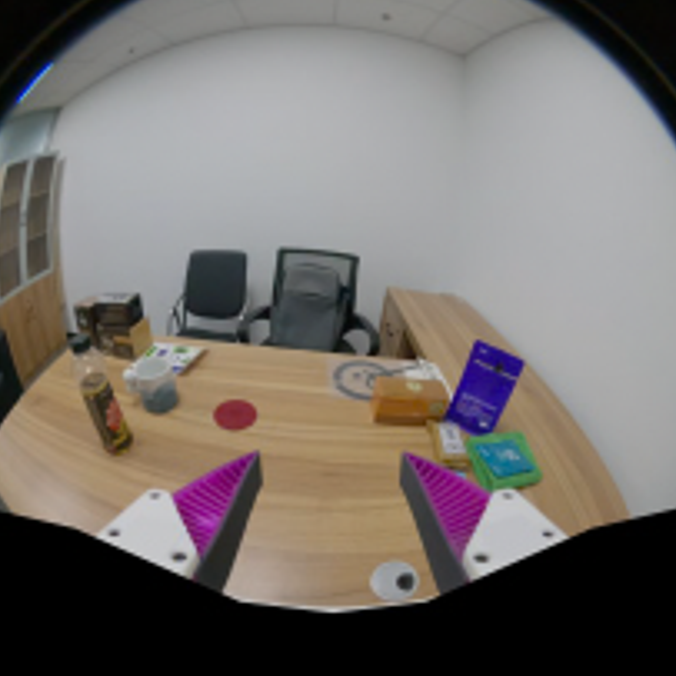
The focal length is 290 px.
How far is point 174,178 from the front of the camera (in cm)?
146.0

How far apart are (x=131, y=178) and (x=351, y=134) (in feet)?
5.020

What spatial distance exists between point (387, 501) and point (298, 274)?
1.118 meters

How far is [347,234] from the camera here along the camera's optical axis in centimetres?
172.6

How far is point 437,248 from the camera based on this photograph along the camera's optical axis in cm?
178.0

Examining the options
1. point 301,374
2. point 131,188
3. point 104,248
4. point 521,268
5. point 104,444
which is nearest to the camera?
point 104,444

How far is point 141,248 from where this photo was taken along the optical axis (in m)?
1.637

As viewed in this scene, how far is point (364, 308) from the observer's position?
1.938m

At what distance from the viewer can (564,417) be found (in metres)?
0.649

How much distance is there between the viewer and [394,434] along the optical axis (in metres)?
0.564

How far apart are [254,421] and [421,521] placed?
0.500 meters

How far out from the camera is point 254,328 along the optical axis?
1.978 meters

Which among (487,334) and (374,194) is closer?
(487,334)

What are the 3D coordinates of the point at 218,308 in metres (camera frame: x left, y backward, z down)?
(0.687, -1.568, -0.176)

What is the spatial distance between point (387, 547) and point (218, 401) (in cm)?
44.5

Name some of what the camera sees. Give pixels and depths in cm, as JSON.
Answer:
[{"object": "table", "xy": [294, 461], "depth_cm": 47.5}, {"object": "purple box", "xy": [484, 387], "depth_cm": 55.8}, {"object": "red coaster", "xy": [234, 411], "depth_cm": 56.0}, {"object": "bottle", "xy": [104, 407], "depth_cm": 35.4}]

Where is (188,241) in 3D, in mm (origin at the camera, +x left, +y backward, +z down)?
(985, -1664, -646)
